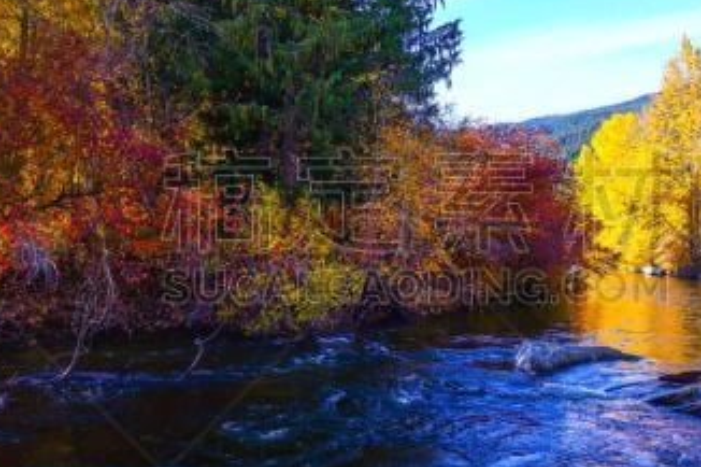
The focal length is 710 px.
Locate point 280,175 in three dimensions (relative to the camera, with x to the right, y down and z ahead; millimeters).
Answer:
(-1921, -1685, 20976)

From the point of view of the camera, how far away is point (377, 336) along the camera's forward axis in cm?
1900

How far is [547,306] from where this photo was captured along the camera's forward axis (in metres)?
27.4

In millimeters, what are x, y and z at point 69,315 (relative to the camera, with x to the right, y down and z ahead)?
(-6261, 1855, 16848)

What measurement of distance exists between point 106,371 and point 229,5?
10.6m

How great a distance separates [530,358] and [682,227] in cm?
3531

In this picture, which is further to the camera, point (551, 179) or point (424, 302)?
point (551, 179)

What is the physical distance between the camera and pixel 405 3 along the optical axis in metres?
24.7

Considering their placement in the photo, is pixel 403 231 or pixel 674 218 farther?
pixel 674 218

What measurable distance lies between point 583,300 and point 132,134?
20.9 meters

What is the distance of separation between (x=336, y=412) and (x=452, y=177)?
41.8ft

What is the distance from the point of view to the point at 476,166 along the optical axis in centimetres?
2394

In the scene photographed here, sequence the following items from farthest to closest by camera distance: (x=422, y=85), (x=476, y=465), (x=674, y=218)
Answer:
1. (x=674, y=218)
2. (x=422, y=85)
3. (x=476, y=465)

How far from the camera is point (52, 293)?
16.3m

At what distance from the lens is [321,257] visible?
761 inches

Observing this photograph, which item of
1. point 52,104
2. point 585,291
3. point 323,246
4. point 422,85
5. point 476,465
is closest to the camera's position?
point 476,465

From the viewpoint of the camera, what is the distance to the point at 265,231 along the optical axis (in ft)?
61.9

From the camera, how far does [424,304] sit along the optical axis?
2259 centimetres

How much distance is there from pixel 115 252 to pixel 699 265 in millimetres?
38054

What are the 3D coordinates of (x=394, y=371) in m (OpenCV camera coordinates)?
(0.98, 2.85, 14.71)

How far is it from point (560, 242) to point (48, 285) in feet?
68.7

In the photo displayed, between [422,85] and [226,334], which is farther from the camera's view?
[422,85]

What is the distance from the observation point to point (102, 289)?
664 inches
